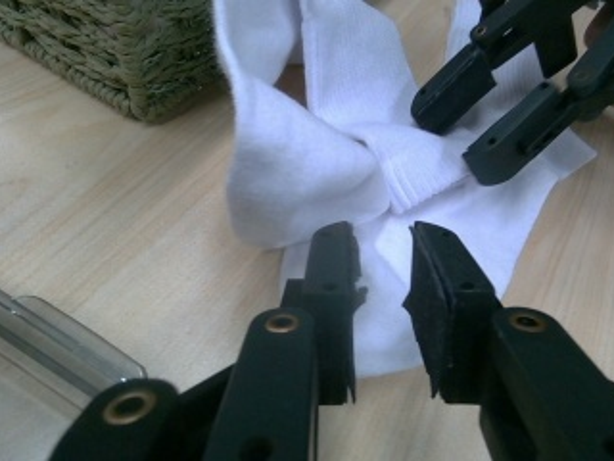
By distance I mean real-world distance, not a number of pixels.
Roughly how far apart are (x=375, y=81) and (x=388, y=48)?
18 millimetres

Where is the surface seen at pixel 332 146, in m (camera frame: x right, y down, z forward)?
(0.007, -0.023, 0.113)

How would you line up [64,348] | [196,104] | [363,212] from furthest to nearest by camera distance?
[196,104] > [363,212] > [64,348]

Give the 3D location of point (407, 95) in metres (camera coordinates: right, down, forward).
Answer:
(0.048, -0.064, 0.195)

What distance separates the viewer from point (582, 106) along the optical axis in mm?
140

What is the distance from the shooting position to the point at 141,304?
0.425 ft

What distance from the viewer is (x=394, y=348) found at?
4.61 inches

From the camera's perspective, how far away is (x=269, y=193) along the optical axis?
10.8cm

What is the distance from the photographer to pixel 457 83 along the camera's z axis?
0.17 m

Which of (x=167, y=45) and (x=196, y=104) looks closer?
(x=167, y=45)

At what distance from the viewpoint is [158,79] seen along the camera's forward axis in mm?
162

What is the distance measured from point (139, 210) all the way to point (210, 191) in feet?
0.08

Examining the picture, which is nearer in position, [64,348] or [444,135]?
[64,348]

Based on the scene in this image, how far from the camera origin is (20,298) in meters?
0.12

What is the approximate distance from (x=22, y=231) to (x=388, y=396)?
0.12 meters

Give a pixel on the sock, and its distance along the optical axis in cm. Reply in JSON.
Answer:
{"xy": [319, 164], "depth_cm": 11.3}

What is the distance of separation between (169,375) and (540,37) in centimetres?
20.2

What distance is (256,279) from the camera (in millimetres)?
140
